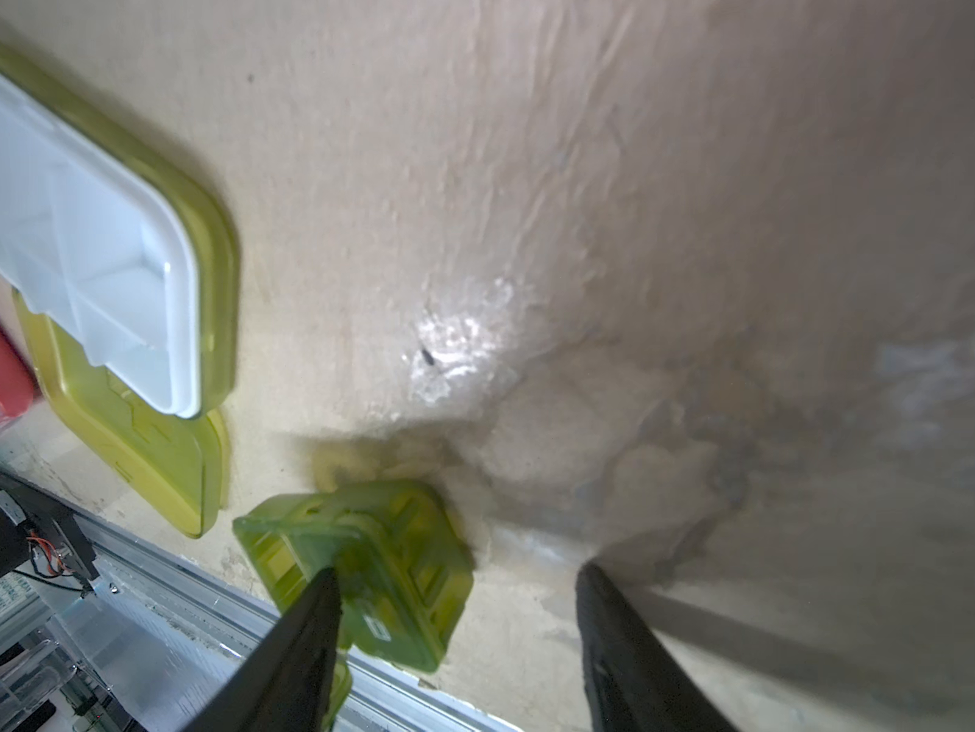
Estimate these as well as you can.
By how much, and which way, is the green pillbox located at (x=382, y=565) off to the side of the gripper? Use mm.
That's 18mm to the left.
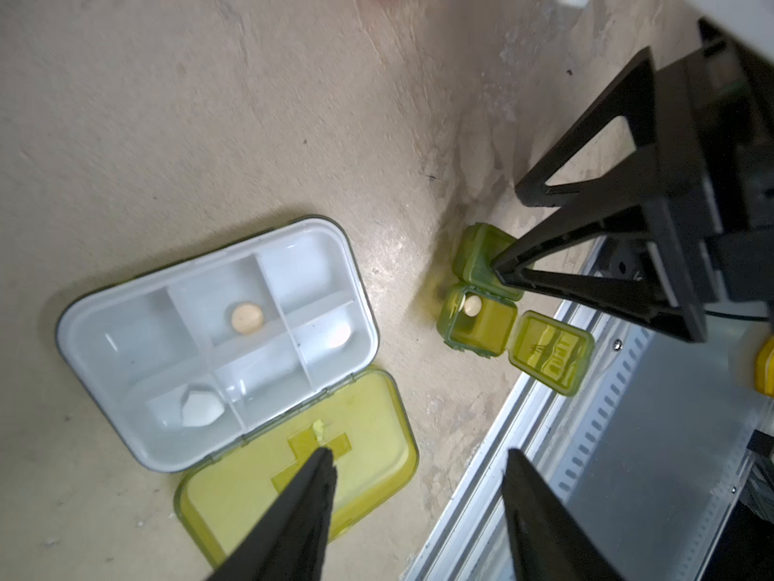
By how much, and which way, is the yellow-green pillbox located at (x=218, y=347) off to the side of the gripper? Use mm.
That's 78mm to the left.
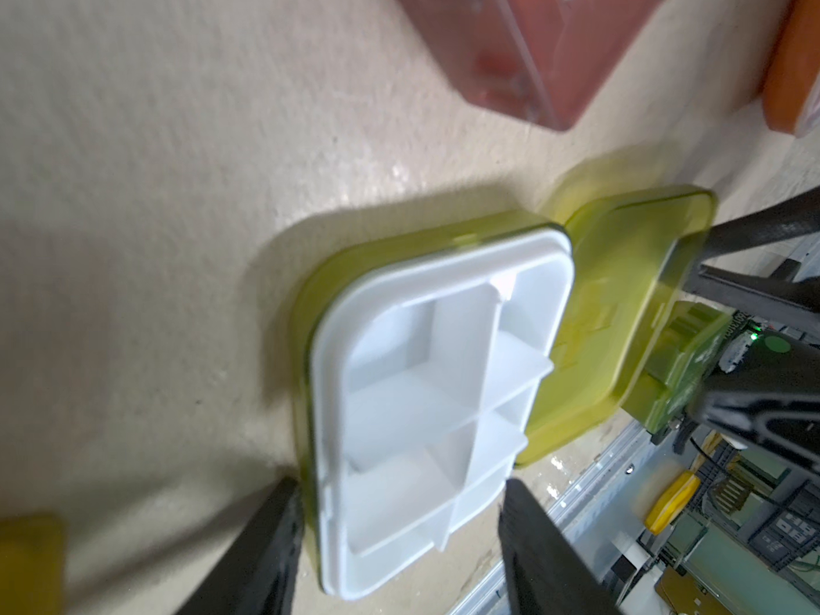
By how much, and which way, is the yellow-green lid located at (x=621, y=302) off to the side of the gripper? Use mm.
That's 77mm to the right.
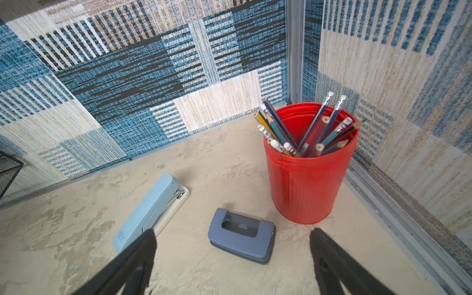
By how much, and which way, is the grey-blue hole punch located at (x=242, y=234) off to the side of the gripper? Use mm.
That's 14mm to the right.
